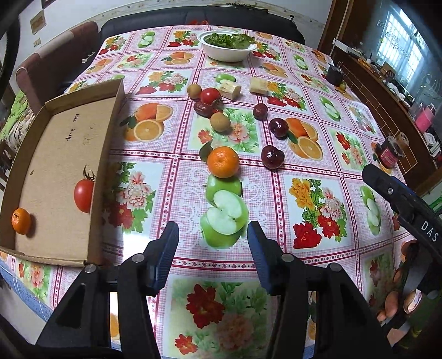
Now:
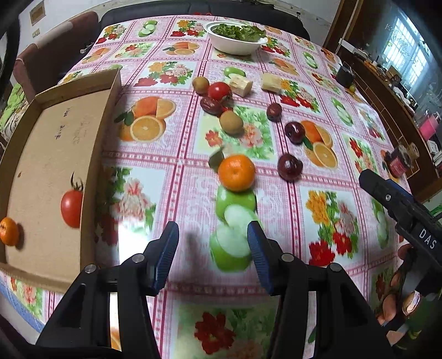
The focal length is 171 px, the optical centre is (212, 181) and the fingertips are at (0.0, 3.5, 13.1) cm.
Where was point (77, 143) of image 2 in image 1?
[87, 143]
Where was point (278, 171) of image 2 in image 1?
[262, 161]
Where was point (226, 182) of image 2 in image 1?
[213, 170]
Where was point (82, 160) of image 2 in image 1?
[92, 157]
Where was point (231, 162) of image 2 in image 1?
[217, 153]
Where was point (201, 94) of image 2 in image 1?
[194, 99]
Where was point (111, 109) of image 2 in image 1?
[116, 114]
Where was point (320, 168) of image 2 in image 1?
[305, 159]
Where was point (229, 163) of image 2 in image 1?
[215, 154]
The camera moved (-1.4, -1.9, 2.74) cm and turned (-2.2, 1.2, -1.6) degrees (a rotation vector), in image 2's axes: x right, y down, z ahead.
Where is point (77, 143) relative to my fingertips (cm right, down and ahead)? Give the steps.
Same point in image 1: (87, 143)
Lens distortion: too large to triangulate
Estimated depth ≈ 16.3 cm
Right of the camera ≈ -17.2 cm
Down from the camera ≈ -4.8 cm
Offset = (right, down, depth) - fingertips = (-17.2, -4.8, 16.3) - (0.0, 3.5, 13.1) = (-17.2, -8.3, 3.2) cm
Is that point where the fingertips would close? no
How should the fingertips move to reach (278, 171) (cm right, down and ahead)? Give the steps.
Same point in image 1: (262, 161)
Lens distortion: too large to triangulate
Estimated depth ≈ 17.3 cm
Right of the camera ≈ 7.1 cm
Down from the camera ≈ -1.1 cm
Offset = (right, down, depth) - fingertips = (7.1, -1.1, 17.3) - (0.0, 3.5, 13.1) = (7.1, -4.6, 4.2) cm
Is that point where the fingertips would close? no
